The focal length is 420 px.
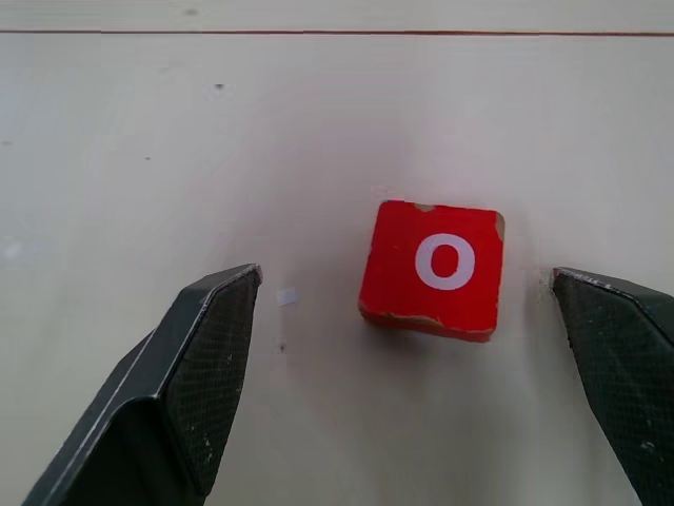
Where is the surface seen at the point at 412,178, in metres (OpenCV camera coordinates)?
(0.023, -0.021, 0.121)

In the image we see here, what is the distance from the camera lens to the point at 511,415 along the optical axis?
0.093m

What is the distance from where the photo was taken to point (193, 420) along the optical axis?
65 millimetres

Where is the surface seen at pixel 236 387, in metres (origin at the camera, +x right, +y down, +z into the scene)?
(-0.019, 0.027, 0.081)

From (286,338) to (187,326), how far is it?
4.1 cm

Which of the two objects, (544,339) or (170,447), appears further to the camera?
(544,339)

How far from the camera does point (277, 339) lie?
106 mm

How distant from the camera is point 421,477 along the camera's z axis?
0.294 feet

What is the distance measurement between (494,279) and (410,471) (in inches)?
1.83

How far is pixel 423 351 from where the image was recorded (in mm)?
102

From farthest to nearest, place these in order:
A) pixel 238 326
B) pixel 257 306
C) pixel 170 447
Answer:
pixel 257 306, pixel 238 326, pixel 170 447

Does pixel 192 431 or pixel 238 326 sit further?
pixel 238 326

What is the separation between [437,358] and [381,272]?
26mm

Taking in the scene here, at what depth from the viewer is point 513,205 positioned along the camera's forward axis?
0.115 metres

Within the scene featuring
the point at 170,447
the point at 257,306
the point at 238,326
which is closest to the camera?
the point at 170,447

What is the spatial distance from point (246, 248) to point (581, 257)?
0.089 meters

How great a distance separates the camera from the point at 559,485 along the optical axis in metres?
0.085

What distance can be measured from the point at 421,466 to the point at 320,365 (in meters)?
0.032

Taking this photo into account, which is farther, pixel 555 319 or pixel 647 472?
pixel 555 319

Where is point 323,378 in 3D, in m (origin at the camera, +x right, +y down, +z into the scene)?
(-0.002, 0.031, 0.101)

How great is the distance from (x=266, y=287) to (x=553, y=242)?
7.7cm

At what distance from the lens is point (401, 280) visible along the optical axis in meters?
0.097

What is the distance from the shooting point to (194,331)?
0.221 feet
